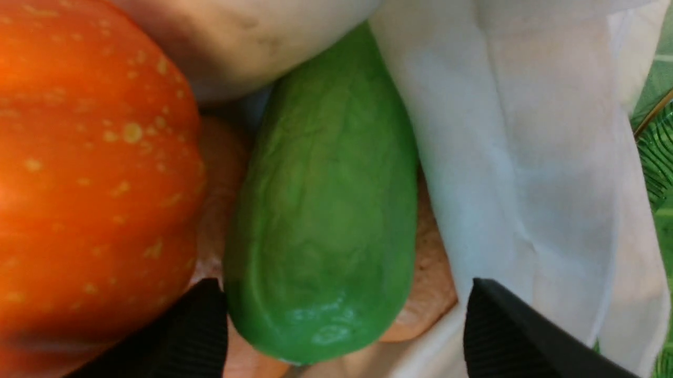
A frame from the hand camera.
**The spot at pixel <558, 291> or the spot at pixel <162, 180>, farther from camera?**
Of the spot at pixel <558, 291> and the spot at pixel <162, 180>, the one with the larger depth is the spot at pixel <558, 291>.

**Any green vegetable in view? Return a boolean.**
True

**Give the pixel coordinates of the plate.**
I can't answer that: there isn't a plate in the photo.

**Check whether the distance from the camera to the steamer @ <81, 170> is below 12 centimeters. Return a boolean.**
I don't see the steamer anywhere in the frame.

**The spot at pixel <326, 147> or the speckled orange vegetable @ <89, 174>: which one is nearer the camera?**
Checking the spot at pixel <326, 147> against the speckled orange vegetable @ <89, 174>, the one with less depth is the speckled orange vegetable @ <89, 174>.

